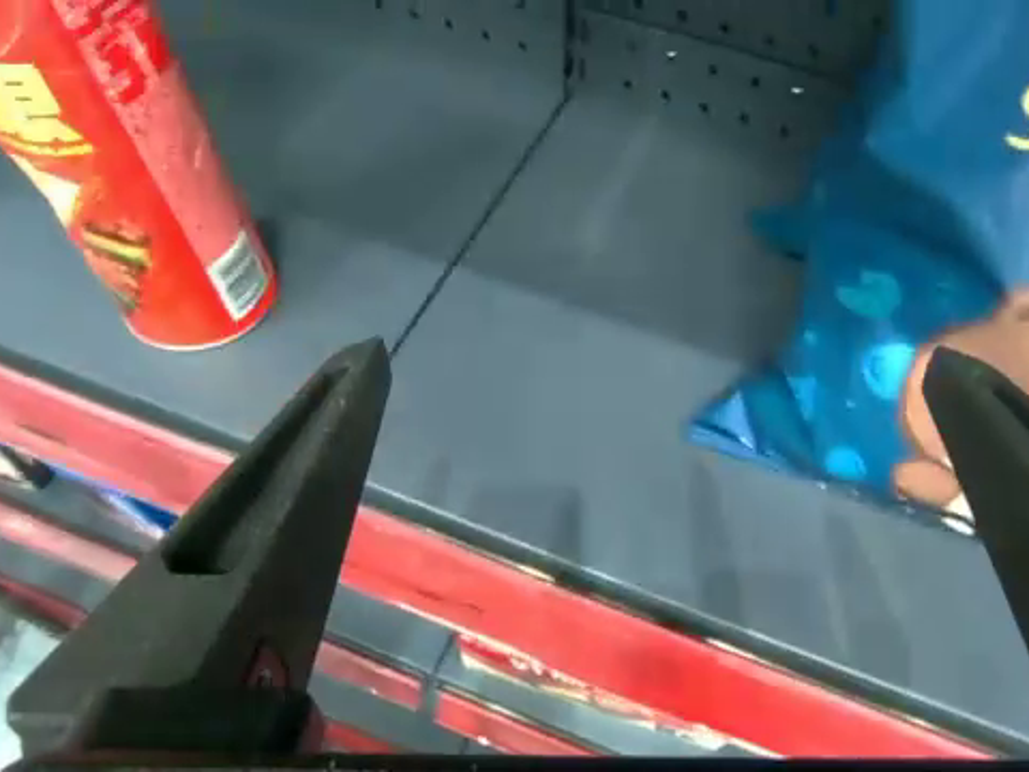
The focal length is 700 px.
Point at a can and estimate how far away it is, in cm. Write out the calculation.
Position in the image: (133, 183)
Edge pixels: (45, 200), (188, 91)
Span in the image = √((188 − 45)² + (200 − 91)²) = 180 px
Real span ≈ 6.5 cm
Distance = focal length × real span / span in the image = 700 × 6.5 / 180 = 25.3 cm
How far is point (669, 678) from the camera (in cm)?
27.0
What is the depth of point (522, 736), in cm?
63.6
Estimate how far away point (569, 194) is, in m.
0.391
